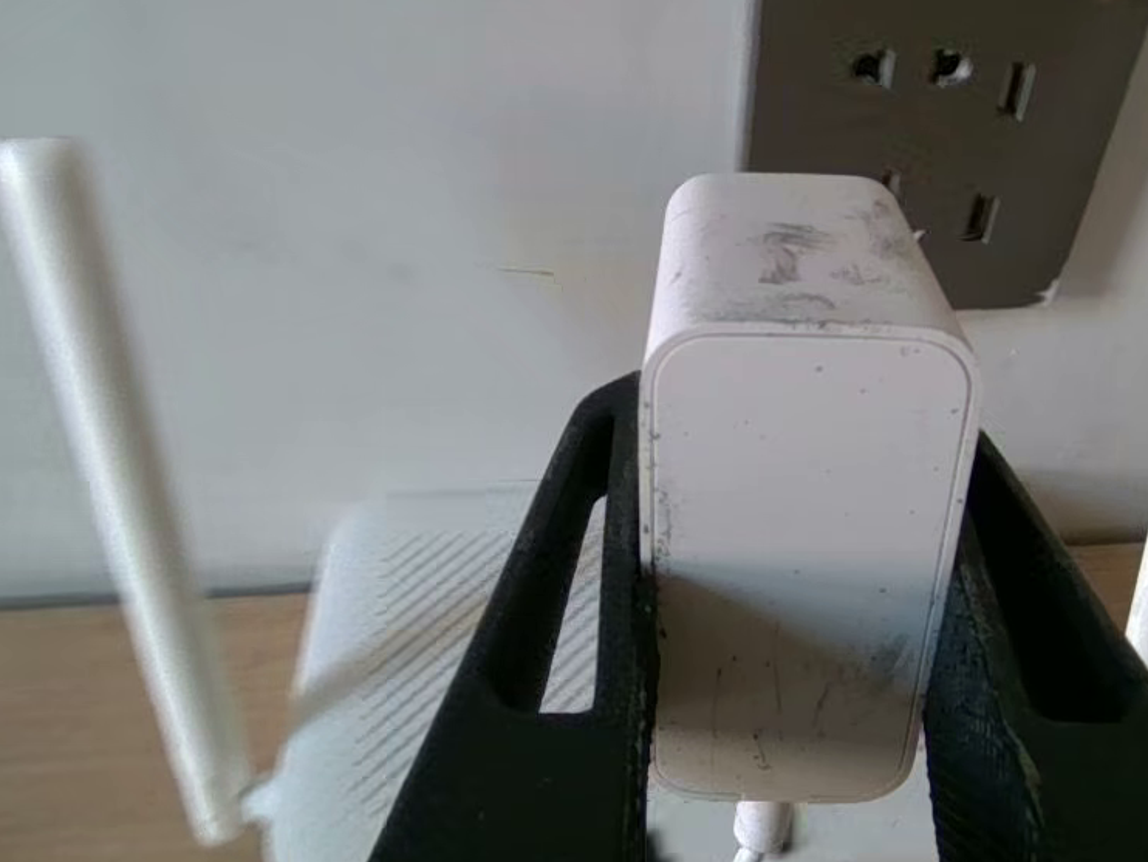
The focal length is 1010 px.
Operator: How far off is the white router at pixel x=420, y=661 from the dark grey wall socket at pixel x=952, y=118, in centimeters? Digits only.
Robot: 19.7
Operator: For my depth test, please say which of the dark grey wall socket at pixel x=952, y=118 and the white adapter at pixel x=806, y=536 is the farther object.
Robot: dark grey wall socket
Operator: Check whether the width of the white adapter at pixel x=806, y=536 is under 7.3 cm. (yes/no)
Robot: yes
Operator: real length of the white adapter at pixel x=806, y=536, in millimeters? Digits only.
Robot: 72
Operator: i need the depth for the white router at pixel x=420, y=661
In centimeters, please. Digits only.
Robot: 27.7
